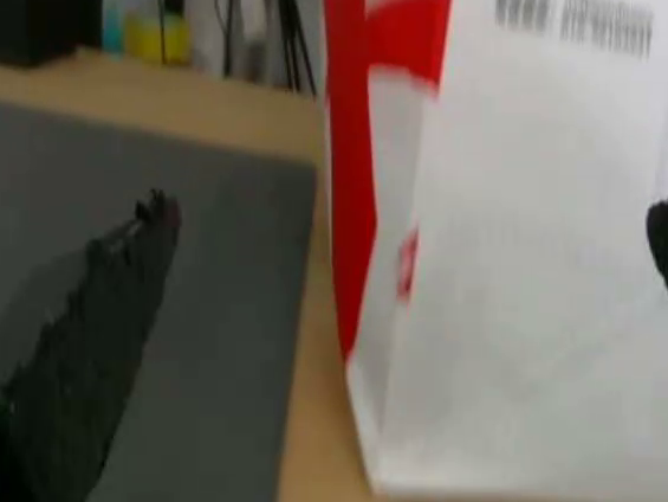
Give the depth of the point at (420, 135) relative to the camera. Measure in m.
0.209 m.

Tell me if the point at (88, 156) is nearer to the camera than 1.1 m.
Yes.

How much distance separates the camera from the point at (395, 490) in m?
0.237 m.

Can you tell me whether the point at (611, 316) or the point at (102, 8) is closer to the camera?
The point at (611, 316).

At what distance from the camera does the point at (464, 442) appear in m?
0.229 m.

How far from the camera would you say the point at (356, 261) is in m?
0.252 m.

